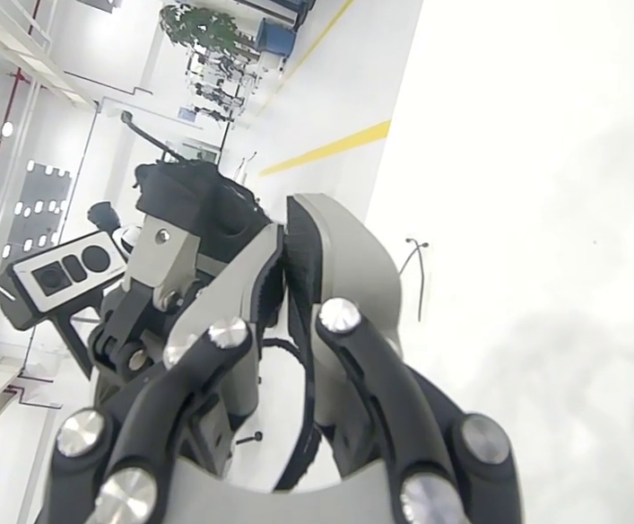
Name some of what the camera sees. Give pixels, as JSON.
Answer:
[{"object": "zip tie", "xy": [305, 397]}]

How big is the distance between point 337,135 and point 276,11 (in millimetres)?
3229

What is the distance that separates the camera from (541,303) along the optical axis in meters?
0.28

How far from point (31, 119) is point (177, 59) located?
2823mm

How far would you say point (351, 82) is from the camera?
2.85 metres

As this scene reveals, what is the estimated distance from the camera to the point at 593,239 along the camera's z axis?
0.834 ft

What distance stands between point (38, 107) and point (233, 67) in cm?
373.6

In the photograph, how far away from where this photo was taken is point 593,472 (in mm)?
232

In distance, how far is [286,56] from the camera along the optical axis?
5.17 m

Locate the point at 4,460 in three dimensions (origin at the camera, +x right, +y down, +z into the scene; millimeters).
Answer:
(-4972, 3099, 6255)

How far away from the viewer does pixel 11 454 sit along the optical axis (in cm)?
628.9

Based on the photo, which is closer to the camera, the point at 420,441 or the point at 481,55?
the point at 420,441

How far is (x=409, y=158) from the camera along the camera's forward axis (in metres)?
0.47

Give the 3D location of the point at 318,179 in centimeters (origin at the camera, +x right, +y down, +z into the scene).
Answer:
(-0.3, -64.2, 298.7)

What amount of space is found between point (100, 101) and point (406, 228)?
321.51 inches

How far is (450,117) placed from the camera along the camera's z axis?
0.41 m

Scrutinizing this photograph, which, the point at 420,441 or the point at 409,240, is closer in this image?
the point at 420,441

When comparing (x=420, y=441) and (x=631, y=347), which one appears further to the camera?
(x=631, y=347)
